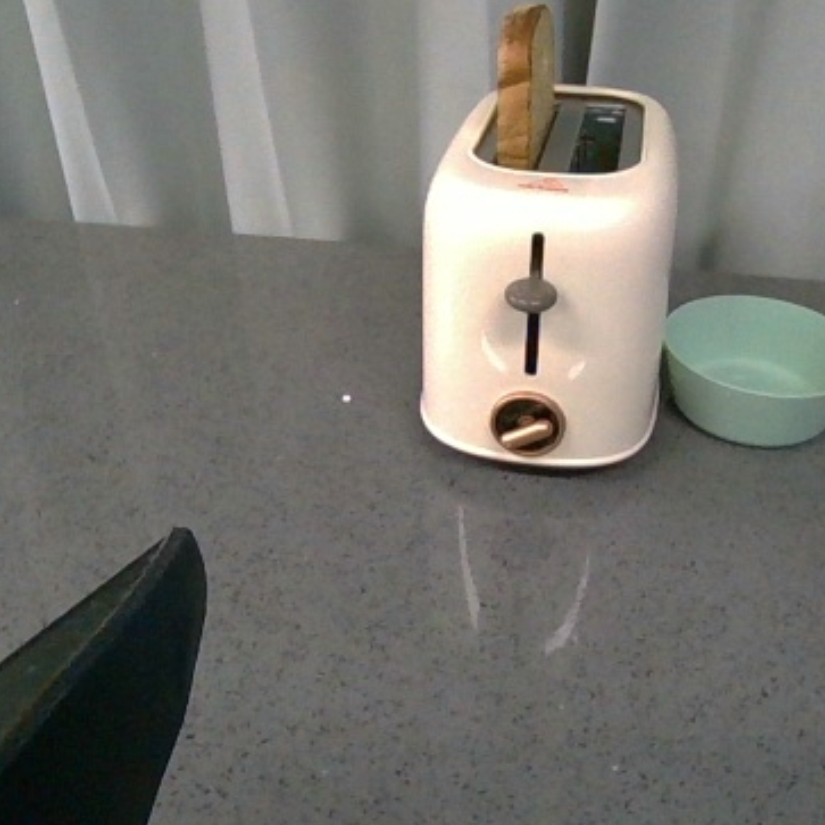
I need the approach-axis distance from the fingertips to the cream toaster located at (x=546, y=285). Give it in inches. Around 12.2 inches forward.
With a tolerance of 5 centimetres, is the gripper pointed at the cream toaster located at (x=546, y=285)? no
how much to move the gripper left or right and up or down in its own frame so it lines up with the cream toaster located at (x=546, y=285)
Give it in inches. Go 1.0 inches right and 4.2 inches down.
